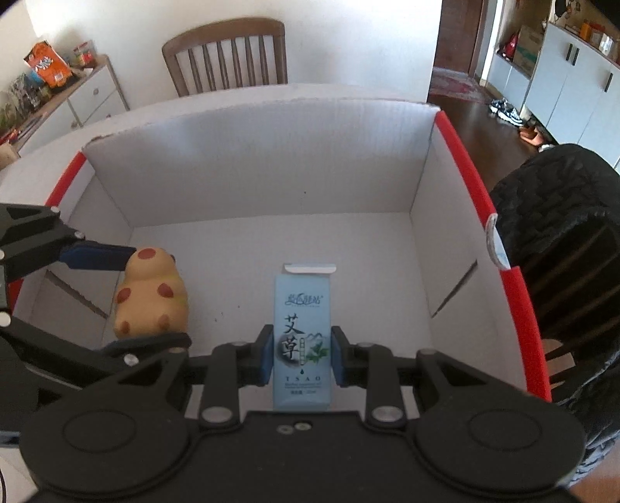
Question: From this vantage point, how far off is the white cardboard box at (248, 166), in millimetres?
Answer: 204 millimetres.

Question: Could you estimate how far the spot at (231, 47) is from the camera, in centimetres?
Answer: 80.3 centimetres.

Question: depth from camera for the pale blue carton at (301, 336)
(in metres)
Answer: 0.130 metres.

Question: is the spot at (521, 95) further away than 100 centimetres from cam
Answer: Yes.

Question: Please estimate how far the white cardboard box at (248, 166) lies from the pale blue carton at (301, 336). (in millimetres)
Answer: 136 millimetres.

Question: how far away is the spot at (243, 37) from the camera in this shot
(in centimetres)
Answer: 76.3 centimetres.

